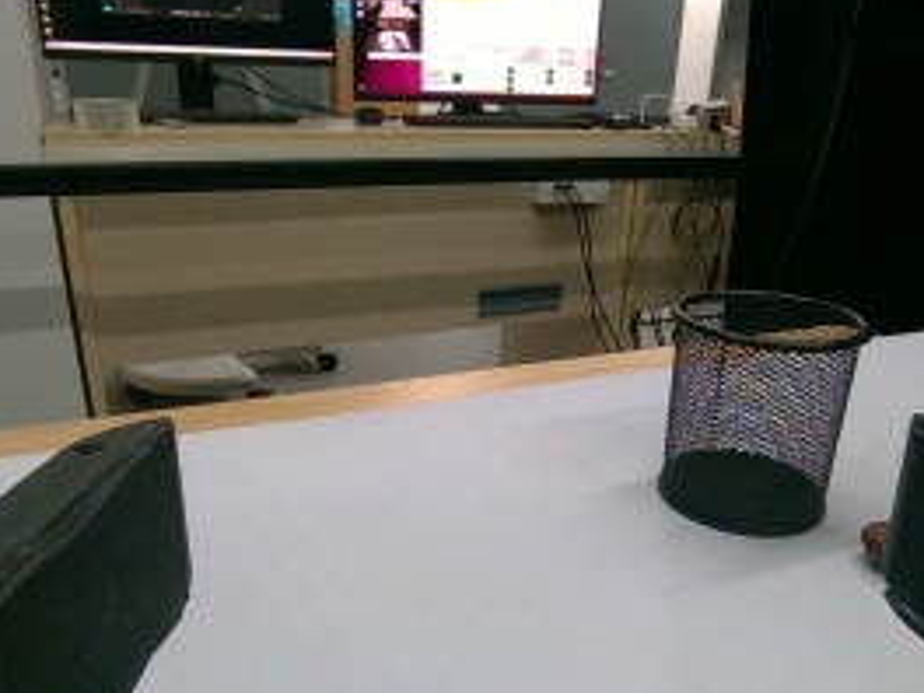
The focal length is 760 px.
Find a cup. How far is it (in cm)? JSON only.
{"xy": [761, 411], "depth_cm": 34.0}
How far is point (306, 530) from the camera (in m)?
0.359
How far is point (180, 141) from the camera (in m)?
1.299
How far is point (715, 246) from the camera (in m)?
1.842
